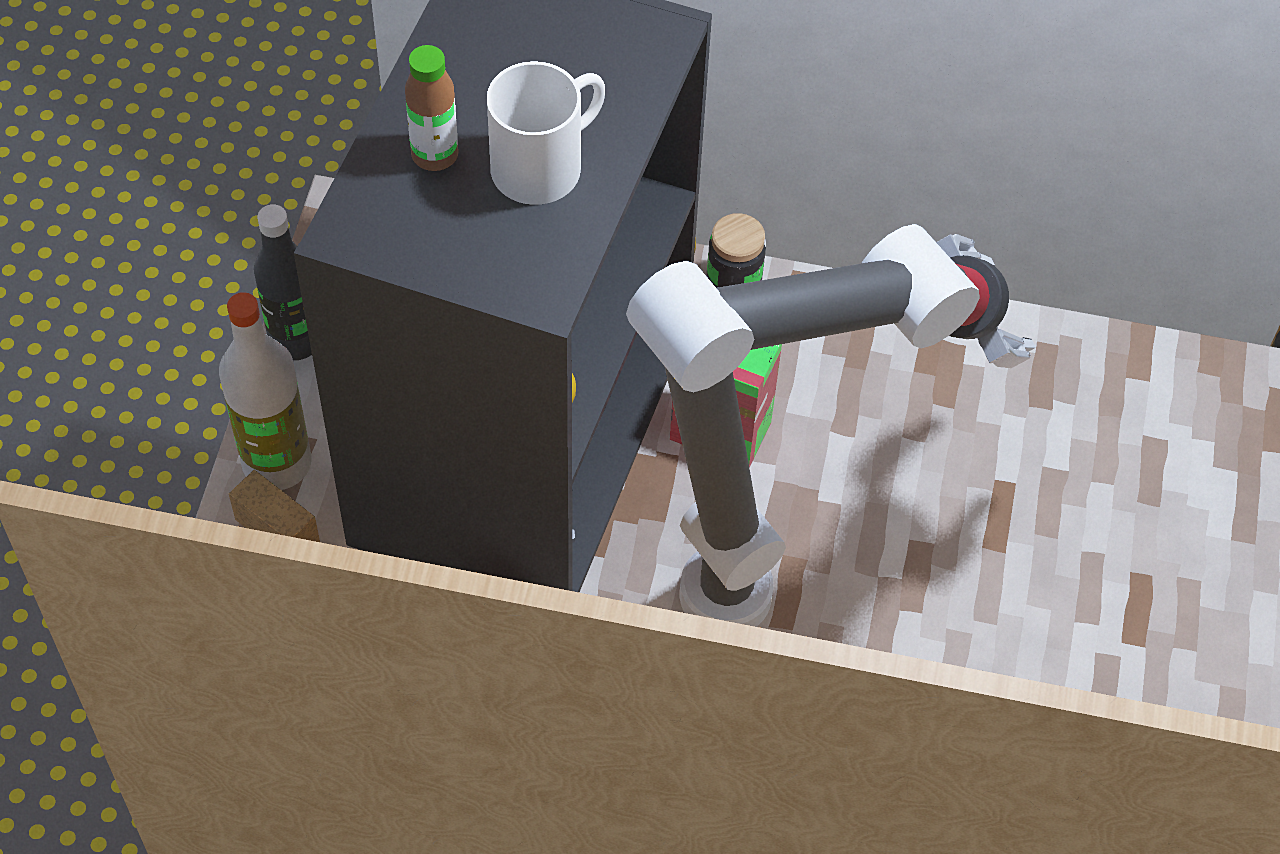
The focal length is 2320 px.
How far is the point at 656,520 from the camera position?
8.197 feet

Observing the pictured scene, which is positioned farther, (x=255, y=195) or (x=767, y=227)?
(x=255, y=195)

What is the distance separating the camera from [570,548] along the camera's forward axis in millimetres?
2312

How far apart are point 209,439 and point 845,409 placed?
1.357m

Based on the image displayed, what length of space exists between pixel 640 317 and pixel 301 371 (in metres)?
0.763

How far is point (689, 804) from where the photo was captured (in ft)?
7.049

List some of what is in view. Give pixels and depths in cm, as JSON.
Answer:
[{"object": "mug", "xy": [538, 109], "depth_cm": 205.6}, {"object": "box", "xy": [271, 509], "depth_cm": 242.8}]

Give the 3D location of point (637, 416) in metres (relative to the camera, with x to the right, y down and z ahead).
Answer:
(-0.003, -0.012, 2.552)

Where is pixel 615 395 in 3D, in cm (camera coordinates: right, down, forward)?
(-2.7, -3.5, 256.6)

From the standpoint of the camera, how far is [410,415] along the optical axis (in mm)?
2185

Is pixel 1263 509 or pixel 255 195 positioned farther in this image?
pixel 255 195

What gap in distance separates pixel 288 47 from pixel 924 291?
88.25 inches

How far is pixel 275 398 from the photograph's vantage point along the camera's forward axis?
7.734 feet

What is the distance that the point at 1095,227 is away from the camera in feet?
9.785

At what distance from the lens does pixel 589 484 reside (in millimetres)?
2507

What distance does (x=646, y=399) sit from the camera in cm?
256.4

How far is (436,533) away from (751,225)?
19.83 inches
